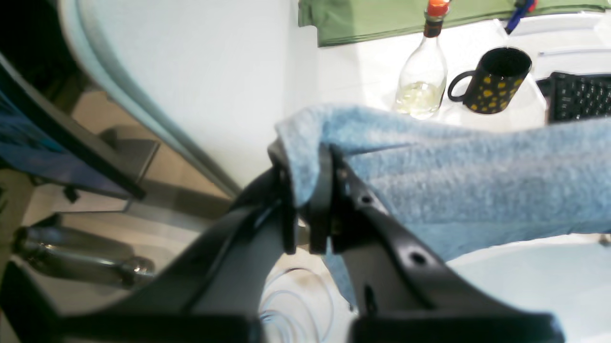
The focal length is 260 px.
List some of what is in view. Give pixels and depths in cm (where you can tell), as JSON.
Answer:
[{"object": "green cloth", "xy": [400, 18], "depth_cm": 72.2}, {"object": "glass bottle", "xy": [423, 81]}, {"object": "dark spotted mug", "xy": [491, 81], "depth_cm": 46.6}, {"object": "t-shirt", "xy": [478, 181]}, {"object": "black keyboard", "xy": [578, 95], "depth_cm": 49.2}]

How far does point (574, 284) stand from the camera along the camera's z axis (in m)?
0.371

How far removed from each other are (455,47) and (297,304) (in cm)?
68.7

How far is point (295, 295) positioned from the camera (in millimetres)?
453

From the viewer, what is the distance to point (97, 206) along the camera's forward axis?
72.0 centimetres

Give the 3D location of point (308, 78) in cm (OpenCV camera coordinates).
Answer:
(-0.6, -25.7, 69.3)

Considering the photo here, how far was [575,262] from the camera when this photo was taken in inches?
15.00

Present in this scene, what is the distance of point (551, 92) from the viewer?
0.515 m

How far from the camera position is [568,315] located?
1.148 ft

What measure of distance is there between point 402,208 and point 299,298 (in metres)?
0.377

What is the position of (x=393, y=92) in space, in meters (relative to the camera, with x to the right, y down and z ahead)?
(0.192, -0.191, 0.603)

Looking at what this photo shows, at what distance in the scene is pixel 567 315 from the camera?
0.350 metres

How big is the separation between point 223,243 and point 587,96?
714 millimetres

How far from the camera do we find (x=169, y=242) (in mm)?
581

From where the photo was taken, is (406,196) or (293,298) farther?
(293,298)

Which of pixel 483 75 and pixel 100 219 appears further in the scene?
pixel 100 219

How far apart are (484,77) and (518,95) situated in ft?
0.416

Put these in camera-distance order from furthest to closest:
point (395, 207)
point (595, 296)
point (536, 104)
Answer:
point (536, 104), point (595, 296), point (395, 207)
